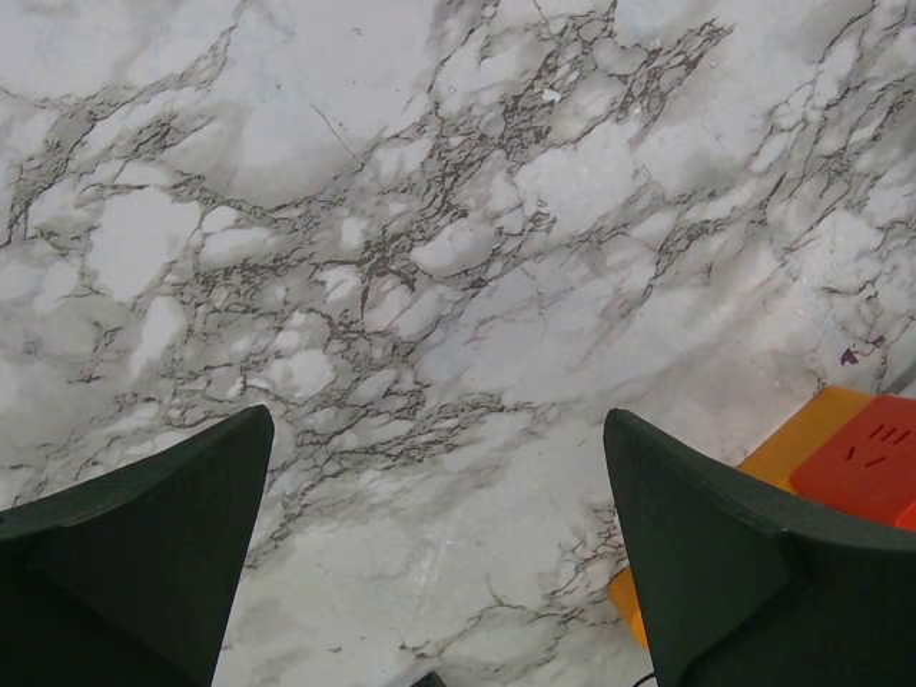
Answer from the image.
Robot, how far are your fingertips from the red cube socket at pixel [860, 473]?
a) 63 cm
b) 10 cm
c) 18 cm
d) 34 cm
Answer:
c
